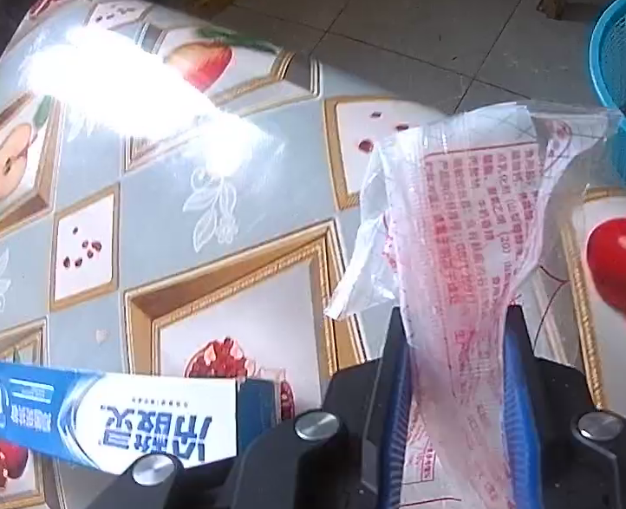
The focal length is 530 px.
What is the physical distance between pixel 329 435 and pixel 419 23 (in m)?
0.854

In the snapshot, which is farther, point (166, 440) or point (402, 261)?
point (166, 440)

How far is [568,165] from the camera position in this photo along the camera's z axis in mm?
102

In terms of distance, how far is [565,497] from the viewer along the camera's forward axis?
0.066 meters

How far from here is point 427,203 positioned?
0.106 metres

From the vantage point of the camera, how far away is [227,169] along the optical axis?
0.276 meters

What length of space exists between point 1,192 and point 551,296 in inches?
15.60

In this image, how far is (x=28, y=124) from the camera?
1.262 feet

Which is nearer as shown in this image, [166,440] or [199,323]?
[166,440]

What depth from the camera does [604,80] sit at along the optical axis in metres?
0.496

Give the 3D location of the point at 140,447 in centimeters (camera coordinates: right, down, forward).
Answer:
(-7.6, 8.1, 20.9)

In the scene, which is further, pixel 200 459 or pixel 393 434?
pixel 200 459

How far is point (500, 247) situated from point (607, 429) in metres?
0.044

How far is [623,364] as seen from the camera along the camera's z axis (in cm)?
17.3

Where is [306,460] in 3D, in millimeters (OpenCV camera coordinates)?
(-2, 31, 77)

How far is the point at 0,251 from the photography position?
35.5 centimetres

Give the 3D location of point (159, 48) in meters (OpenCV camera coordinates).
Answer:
(-0.110, -0.133, 0.334)

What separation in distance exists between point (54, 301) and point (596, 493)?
322 millimetres

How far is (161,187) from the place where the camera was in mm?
295

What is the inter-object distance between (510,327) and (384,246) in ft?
0.106

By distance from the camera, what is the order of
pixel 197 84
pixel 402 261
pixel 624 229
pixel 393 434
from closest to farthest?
pixel 393 434 < pixel 402 261 < pixel 624 229 < pixel 197 84

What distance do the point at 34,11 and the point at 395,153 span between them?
507 mm

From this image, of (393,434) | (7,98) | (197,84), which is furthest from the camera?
(7,98)
